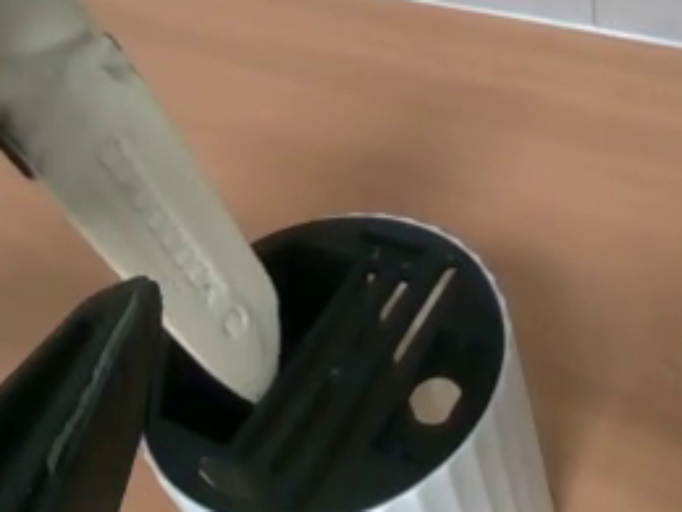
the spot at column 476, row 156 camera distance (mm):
707
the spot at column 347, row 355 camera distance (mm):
334
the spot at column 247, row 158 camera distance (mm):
784
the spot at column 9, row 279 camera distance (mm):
753
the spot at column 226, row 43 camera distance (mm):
907
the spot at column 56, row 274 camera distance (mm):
740
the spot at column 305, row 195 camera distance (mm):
727
